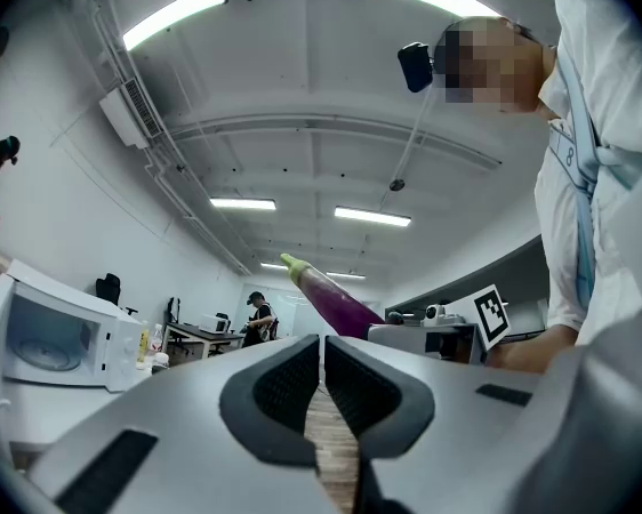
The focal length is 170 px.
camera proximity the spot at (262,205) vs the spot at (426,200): spot at (262,205)
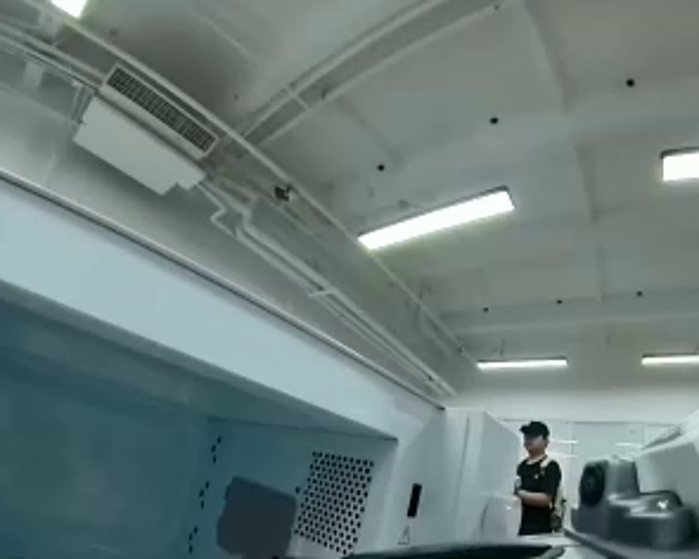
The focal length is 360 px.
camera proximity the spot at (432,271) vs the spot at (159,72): spot at (159,72)
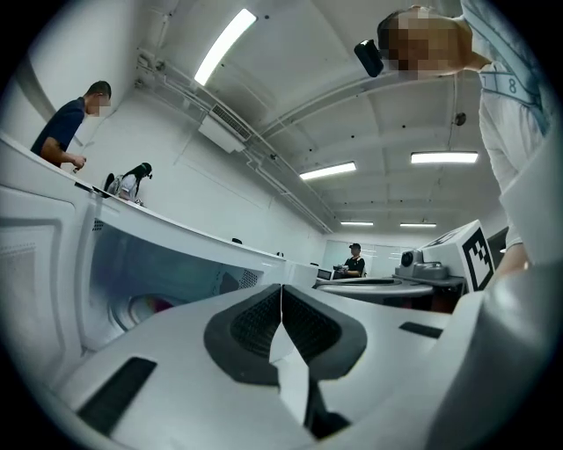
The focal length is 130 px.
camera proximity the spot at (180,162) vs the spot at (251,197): spot at (180,162)
